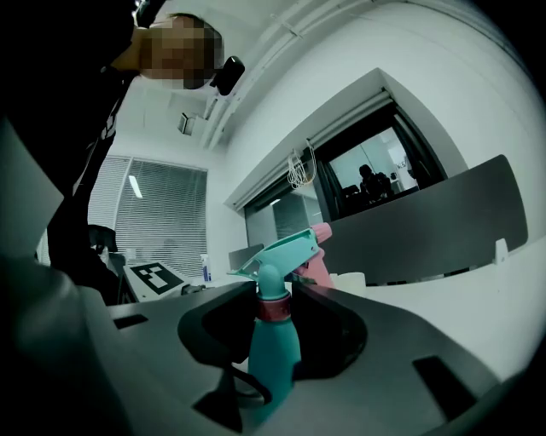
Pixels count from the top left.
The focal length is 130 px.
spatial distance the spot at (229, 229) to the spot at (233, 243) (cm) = 22
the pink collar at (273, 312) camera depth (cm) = 9
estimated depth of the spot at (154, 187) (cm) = 131
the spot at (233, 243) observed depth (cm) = 181
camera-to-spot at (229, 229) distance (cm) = 183
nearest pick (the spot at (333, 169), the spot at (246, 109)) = spot at (333, 169)
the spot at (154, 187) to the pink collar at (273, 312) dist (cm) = 203
